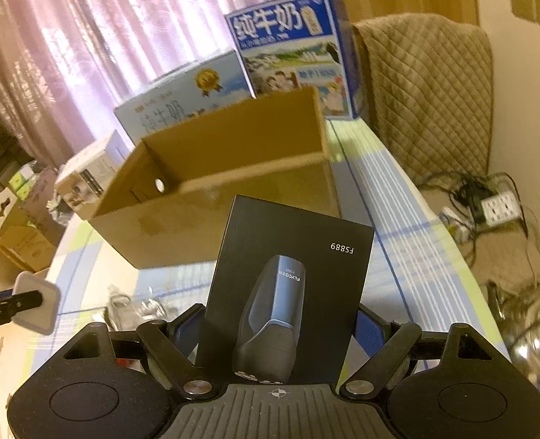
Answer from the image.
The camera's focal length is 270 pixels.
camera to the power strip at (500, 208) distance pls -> Around 0.534 metres.
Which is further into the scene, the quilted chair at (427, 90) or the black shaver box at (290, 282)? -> The quilted chair.
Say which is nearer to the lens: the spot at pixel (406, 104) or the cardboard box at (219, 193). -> The cardboard box at (219, 193).
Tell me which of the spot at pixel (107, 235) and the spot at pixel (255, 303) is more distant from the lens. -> The spot at pixel (107, 235).
